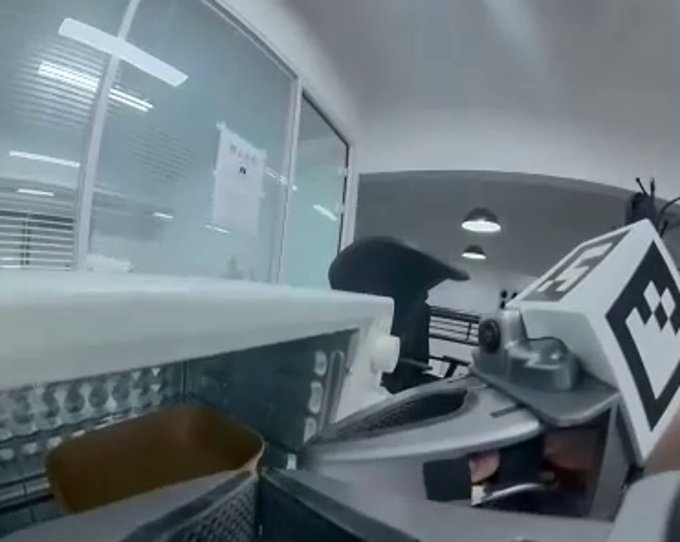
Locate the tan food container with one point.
[158, 456]

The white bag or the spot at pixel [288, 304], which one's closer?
I don't see the white bag anywhere in the frame.

